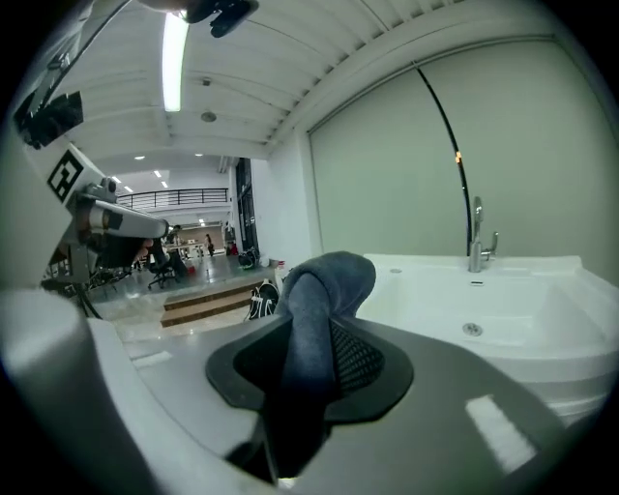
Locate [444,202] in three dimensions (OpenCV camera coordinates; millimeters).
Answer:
(1014, -323, 869)

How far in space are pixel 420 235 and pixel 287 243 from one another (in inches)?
75.79

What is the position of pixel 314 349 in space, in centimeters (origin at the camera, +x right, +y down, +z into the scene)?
(0.1, 7.3, 8.7)

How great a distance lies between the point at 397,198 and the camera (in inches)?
45.86

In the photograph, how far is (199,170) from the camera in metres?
4.391

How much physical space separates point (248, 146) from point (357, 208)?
2.370m

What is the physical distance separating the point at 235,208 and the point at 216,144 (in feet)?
11.831

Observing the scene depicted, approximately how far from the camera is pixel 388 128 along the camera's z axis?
1069 millimetres

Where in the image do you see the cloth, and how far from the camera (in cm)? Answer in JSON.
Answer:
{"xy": [320, 285], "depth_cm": 10.1}

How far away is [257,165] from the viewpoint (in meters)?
3.056

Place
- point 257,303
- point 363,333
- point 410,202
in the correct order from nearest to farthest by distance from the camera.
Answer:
point 363,333
point 410,202
point 257,303

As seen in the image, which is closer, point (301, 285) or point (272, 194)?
point (301, 285)

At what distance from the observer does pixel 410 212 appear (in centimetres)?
109.7

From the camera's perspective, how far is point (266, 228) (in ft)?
10.140

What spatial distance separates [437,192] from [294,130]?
2039 millimetres

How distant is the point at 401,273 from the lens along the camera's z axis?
0.527 metres

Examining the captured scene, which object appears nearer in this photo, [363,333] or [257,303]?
[363,333]

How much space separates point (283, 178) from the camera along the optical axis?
2.263 metres

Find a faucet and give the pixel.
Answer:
[477, 242]
